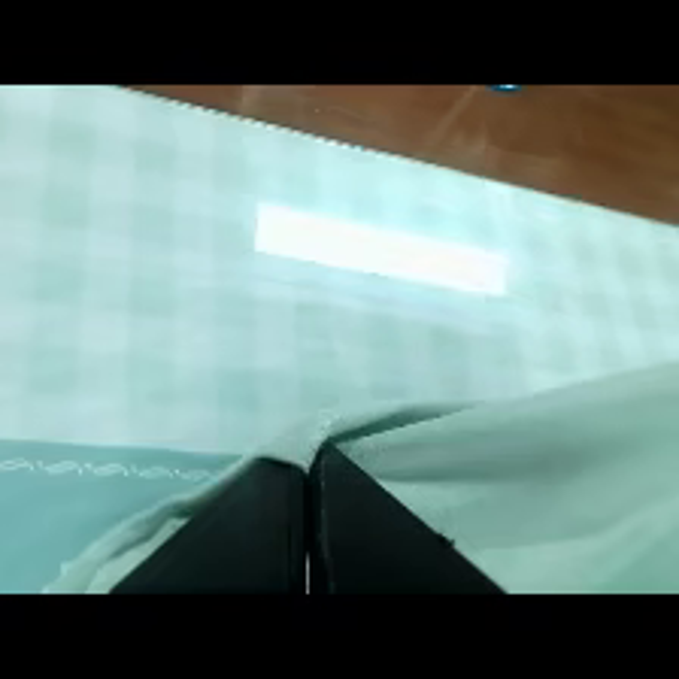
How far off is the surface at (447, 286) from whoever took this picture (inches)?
30.5 in

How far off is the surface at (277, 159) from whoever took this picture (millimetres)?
752 mm

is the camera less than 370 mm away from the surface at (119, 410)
no

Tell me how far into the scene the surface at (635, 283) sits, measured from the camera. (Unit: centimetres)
91.4 cm

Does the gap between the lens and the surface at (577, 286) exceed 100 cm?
no

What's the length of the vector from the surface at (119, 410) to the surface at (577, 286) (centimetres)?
56.4 cm

